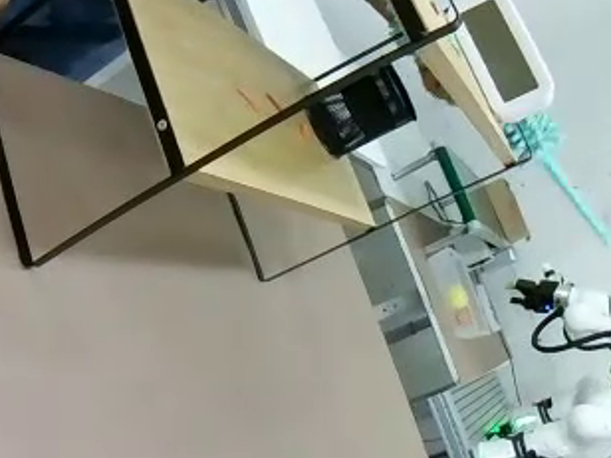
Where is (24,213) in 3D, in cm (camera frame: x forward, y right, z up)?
(55.1, -22.5, 1.7)

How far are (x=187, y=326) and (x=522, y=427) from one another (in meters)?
1.732

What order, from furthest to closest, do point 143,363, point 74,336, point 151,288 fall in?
1. point 151,288
2. point 143,363
3. point 74,336

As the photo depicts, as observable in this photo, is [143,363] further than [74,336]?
Yes

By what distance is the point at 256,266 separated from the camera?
0.886 m

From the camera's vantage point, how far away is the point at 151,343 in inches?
24.75

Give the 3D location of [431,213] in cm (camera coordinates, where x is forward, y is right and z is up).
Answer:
(238.7, 42.1, 5.8)

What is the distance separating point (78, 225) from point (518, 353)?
10.108 feet

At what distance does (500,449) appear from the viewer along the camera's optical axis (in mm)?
2047

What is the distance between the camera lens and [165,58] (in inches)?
20.21

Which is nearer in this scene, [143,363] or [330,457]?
[143,363]

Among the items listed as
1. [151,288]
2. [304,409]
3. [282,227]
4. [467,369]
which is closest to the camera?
[151,288]

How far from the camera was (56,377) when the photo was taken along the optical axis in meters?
0.500

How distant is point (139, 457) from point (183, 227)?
0.967ft

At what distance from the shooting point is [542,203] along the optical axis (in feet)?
11.685

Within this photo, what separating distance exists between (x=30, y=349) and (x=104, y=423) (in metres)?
0.084

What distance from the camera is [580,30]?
3.477 m

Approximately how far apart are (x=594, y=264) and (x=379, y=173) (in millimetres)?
1778

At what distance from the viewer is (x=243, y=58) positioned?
66.6 centimetres

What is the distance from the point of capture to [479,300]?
2585 mm

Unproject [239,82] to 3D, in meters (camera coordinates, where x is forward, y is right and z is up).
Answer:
(0.631, -0.058, 0.131)

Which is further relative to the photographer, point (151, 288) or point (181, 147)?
point (151, 288)

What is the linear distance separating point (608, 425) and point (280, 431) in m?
1.563
